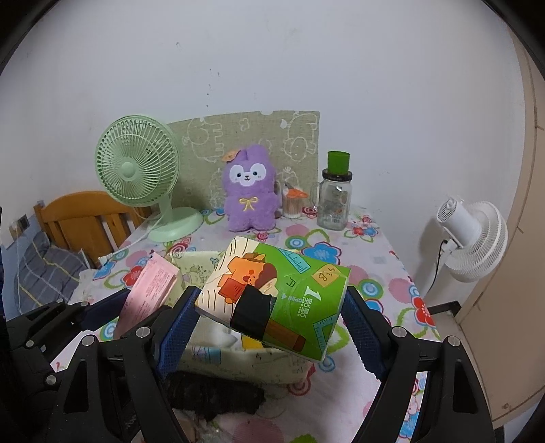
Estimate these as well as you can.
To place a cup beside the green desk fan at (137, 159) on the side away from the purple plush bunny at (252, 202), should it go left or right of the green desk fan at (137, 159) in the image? left
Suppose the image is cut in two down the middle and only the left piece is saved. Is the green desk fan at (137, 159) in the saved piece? yes
